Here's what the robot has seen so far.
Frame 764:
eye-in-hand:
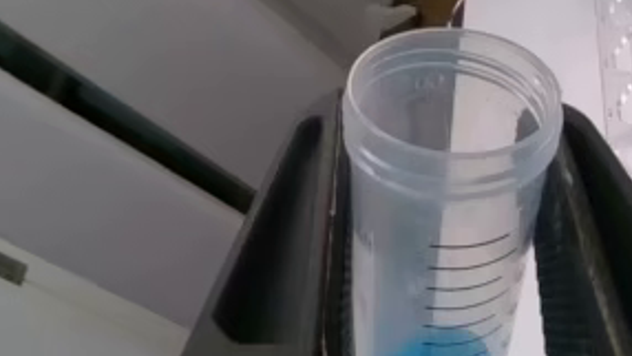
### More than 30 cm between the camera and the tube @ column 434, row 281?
No

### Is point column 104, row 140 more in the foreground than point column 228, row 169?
Yes

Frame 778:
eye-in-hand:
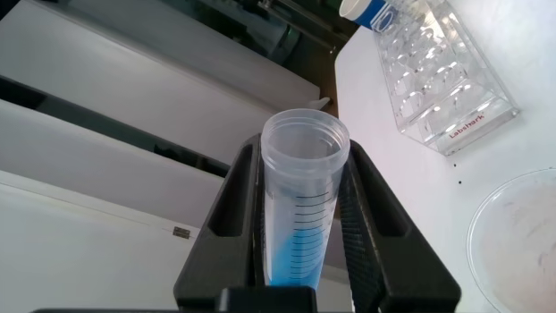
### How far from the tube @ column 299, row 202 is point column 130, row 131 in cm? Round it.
147 cm

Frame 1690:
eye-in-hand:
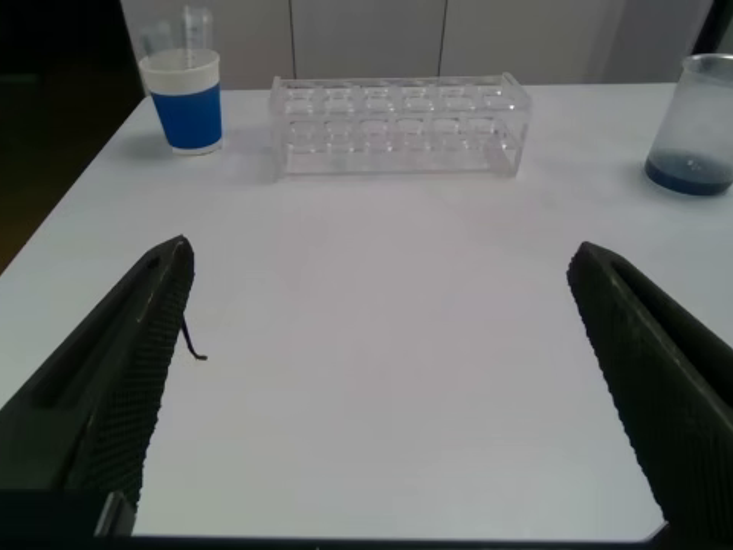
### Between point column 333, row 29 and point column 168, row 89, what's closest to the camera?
Point column 168, row 89

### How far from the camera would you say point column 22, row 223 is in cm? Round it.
169 cm

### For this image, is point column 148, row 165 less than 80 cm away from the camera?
Yes

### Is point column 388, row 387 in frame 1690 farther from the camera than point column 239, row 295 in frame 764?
Yes

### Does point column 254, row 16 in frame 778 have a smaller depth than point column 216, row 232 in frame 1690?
No

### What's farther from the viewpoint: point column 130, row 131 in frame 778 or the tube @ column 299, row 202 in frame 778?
Point column 130, row 131 in frame 778

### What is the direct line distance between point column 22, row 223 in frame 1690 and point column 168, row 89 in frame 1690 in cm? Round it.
161 cm

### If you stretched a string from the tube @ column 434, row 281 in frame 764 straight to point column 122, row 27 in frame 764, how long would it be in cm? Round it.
147 cm

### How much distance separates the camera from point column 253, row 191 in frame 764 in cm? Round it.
164 cm

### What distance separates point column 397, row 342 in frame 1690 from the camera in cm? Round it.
33 cm

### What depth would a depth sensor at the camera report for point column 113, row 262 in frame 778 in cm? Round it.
71 cm

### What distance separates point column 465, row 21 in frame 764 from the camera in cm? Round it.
65 cm

